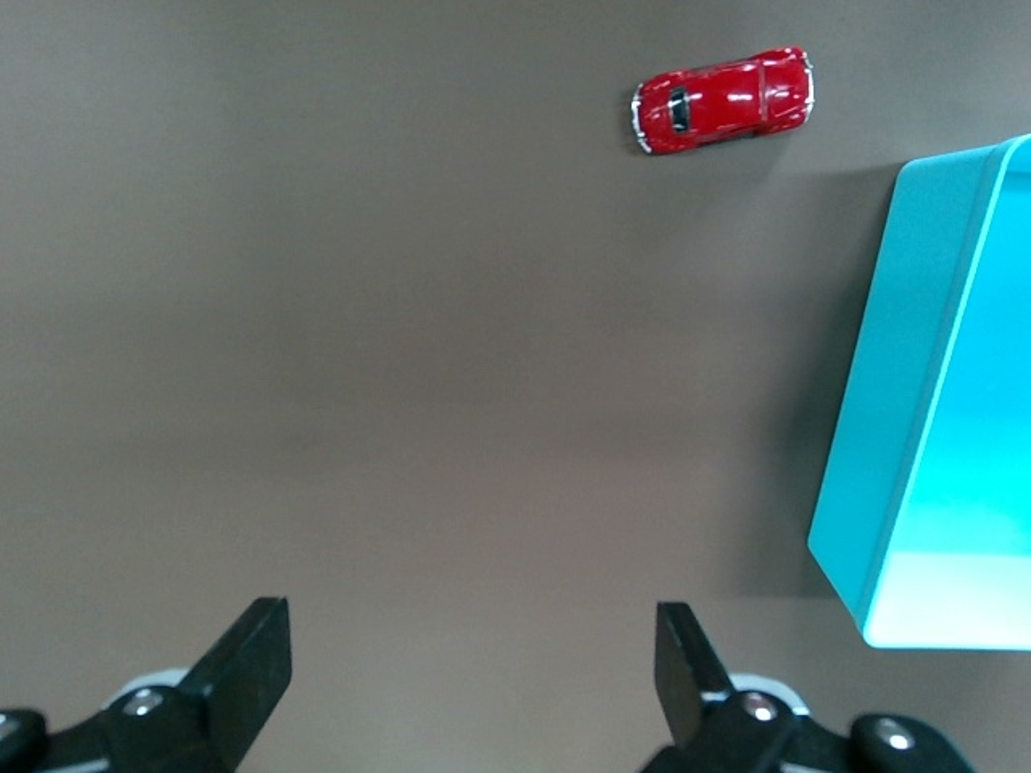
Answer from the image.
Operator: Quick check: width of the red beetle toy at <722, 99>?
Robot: 4.2 cm
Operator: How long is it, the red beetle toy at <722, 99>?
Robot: 11.0 cm
